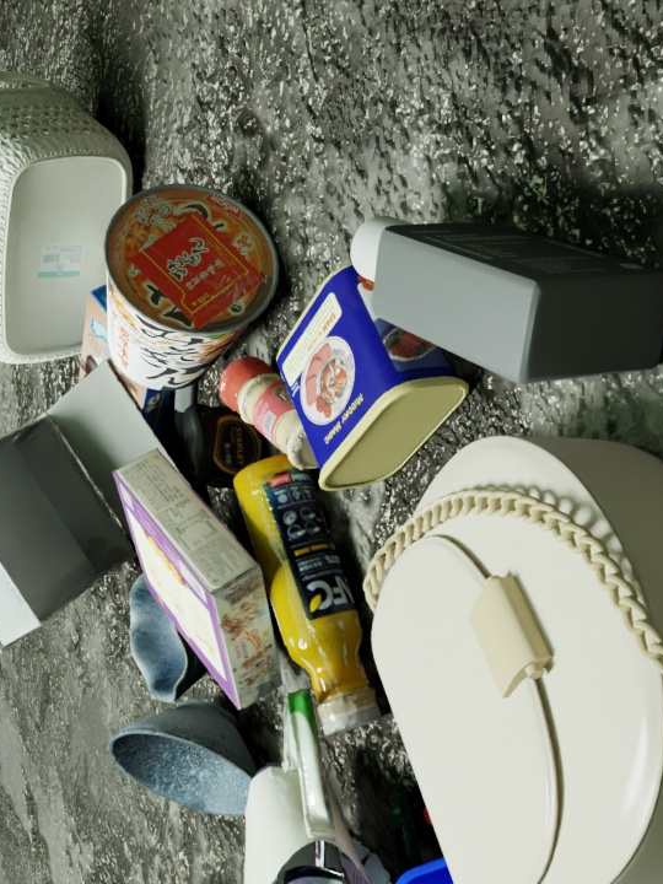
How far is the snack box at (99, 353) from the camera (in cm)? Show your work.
Edge pixels: (86, 304), (167, 434)
Physical span ≈ 13.1 cm
Span in the image = √((167 − 86)² + (434 − 304)²) = 153 px
Focal length ≈ 1130 px
Depth = focal length × physical span / span in the image = 1130 × 13.1 / 153 = 96.8 cm
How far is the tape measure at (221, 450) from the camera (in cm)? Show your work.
Edge pixels: (183, 444), (268, 444)
Physical span ≈ 6.3 cm
Span in the image = 268 − 183 = 85 px
Depth = focal length × physical span / span in the image = 1130 × 6.3 / 85 = 83.8 cm
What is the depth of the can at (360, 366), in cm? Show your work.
Edge pixels: (444, 351), (320, 488)
Physical span ≈ 11.0 cm
Span in the image = √((444 − 320)² + (488 − 351)²) = 185 px
Depth = focal length × physical span / span in the image = 1130 × 11.0 / 185 = 67.2 cm
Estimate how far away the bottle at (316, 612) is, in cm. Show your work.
Edge pixels: (266, 457), (351, 728)
Physical span ≈ 19.2 cm
Span in the image = √((351 − 266)² + (728 − 457)²) = 284 px
Depth = focal length × physical span / span in the image = 1130 × 19.2 / 284 = 76.4 cm
